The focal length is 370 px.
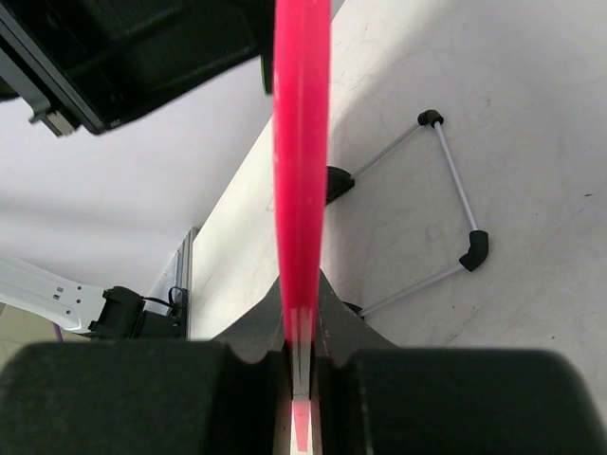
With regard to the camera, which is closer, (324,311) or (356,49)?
(324,311)

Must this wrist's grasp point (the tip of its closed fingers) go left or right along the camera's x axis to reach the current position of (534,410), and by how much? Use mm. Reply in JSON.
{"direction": "right", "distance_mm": 21}

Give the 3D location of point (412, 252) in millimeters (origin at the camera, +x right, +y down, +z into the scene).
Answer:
(79, 15, 271)

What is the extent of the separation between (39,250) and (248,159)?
0.52 meters

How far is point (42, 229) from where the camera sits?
78.6 cm

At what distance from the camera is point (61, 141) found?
0.70 meters

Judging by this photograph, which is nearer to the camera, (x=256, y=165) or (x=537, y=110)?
(x=537, y=110)

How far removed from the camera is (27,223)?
77.1cm

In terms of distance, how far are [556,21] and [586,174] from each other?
0.12m

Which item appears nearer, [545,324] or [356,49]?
[545,324]

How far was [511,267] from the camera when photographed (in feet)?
0.67

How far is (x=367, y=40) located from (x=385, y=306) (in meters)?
0.38

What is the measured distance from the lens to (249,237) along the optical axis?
54.8 cm

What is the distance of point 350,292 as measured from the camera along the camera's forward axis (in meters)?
0.31

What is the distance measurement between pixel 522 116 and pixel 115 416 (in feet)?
0.90

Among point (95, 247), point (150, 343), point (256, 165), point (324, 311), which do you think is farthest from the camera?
point (95, 247)

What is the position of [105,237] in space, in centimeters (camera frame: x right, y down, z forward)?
(-44.9, 1.1, 83.1)

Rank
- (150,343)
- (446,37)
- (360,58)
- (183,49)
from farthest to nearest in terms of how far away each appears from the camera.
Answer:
(360,58) → (446,37) → (183,49) → (150,343)

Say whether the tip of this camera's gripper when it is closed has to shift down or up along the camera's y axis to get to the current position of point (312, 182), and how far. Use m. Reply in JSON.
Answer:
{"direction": "up", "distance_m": 0.025}

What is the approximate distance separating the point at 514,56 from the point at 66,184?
0.80m

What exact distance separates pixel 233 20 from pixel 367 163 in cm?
25.0

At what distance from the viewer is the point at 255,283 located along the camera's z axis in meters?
0.47

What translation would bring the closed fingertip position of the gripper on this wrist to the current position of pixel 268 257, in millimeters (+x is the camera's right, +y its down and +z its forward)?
(-44, 14, 321)

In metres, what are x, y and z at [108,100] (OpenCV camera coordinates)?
(-0.076, -0.051, 0.142)

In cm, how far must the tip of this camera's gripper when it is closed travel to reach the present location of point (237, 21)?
9.8

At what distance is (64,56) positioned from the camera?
12.9 cm

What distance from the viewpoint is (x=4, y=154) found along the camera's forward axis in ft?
2.26
